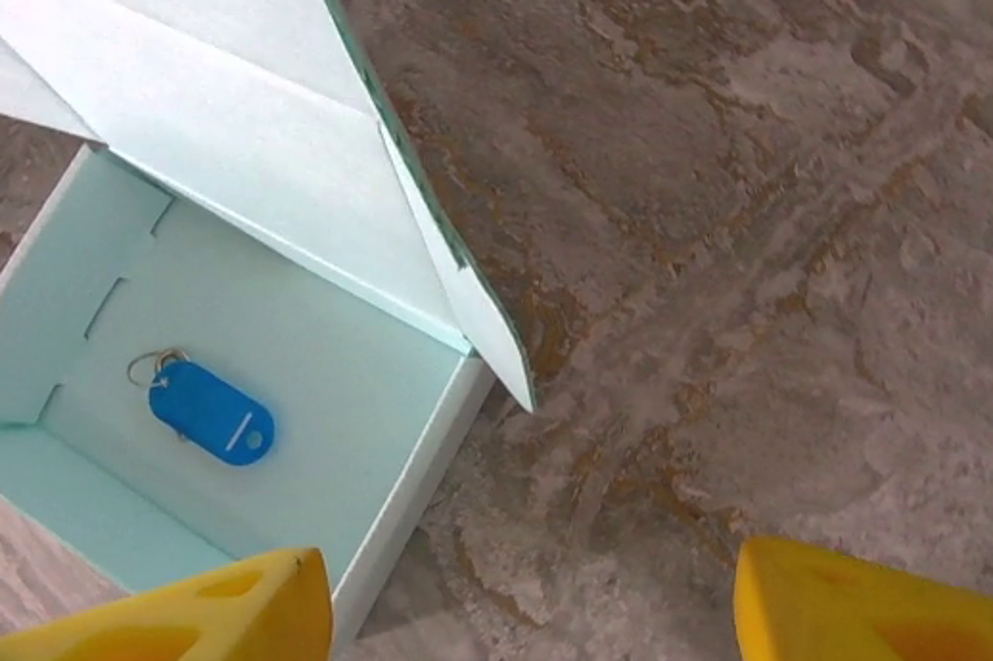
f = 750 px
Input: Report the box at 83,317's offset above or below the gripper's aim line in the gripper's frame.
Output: It's 5.2 centimeters down.
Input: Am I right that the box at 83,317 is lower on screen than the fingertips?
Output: No.
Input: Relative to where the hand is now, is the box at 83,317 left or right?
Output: I'd say left.
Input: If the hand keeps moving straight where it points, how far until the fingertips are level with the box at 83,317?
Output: Looks like 17.5 centimeters.
